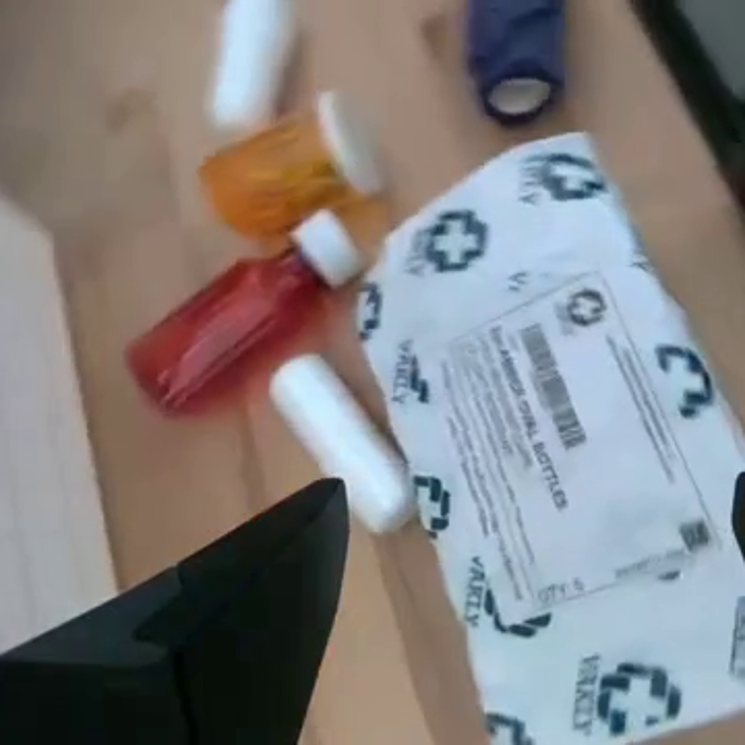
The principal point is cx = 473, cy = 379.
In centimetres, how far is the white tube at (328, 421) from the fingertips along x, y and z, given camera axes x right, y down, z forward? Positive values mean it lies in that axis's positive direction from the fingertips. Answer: (-6.6, -0.3, 14.7)
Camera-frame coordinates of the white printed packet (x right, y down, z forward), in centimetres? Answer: (3.1, 1.8, 20.8)
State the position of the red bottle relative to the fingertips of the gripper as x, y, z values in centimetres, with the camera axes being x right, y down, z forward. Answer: (-12.6, -2.7, 16.3)
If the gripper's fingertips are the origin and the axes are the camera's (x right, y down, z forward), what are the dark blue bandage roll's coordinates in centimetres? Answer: (0.8, -14.2, 14.8)
